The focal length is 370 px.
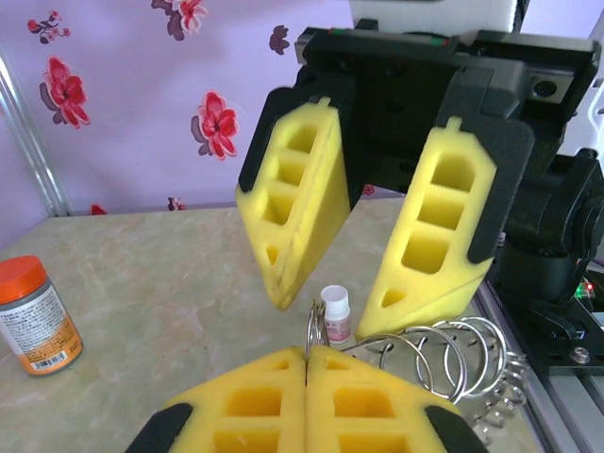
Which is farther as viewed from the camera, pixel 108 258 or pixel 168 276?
pixel 108 258

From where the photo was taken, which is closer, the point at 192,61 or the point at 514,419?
the point at 514,419

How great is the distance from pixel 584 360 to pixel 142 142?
2.326ft

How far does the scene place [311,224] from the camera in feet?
0.381

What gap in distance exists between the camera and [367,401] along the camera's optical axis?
0.072 meters

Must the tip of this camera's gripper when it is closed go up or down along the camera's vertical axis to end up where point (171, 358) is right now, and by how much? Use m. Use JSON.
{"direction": "down", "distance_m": 0.100}

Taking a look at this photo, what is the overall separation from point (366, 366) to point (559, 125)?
0.341ft

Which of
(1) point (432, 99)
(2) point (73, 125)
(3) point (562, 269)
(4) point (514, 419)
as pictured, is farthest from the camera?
(2) point (73, 125)

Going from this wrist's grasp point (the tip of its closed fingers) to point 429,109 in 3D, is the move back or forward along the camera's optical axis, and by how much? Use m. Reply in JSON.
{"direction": "forward", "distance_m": 0.030}

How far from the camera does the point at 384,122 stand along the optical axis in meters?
0.139

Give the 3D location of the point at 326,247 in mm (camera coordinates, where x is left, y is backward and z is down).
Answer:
(-9, -140, 8)

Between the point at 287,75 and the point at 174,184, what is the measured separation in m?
0.303

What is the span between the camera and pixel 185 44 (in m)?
0.604

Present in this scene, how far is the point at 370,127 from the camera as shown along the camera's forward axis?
0.475ft

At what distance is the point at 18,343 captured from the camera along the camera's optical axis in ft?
1.098

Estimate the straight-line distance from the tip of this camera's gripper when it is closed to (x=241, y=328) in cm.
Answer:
31.1

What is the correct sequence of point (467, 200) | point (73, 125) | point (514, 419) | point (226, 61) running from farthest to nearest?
point (73, 125)
point (226, 61)
point (514, 419)
point (467, 200)

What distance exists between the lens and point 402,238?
10.0 centimetres

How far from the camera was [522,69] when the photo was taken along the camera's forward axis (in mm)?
104

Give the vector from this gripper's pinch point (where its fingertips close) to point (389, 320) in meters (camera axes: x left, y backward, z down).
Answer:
(-0.022, -0.003, -0.005)

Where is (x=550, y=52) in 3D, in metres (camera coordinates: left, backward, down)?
(-0.072, -0.107, -0.051)

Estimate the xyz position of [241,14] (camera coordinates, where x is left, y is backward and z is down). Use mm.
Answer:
(95, -575, -331)

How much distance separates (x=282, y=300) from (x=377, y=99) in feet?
0.254

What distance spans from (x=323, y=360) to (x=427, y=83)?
0.090m

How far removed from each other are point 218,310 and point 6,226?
499mm

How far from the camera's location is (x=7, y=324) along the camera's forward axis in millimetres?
323

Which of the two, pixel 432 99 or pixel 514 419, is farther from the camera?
pixel 514 419
